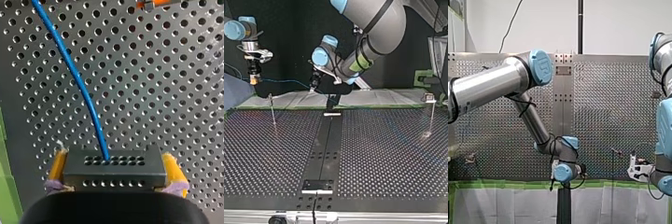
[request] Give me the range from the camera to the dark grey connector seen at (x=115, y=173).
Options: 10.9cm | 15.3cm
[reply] 10.9cm
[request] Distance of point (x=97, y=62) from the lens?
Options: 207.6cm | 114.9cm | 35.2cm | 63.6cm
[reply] 35.2cm
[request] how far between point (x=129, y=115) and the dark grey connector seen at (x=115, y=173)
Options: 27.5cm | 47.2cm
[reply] 27.5cm
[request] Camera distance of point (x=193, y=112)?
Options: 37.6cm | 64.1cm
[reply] 37.6cm
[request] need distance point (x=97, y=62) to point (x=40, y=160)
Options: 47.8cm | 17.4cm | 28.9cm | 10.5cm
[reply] 17.4cm
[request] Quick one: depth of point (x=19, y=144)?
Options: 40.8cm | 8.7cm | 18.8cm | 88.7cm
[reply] 40.8cm
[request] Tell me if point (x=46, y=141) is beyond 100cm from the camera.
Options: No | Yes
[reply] No
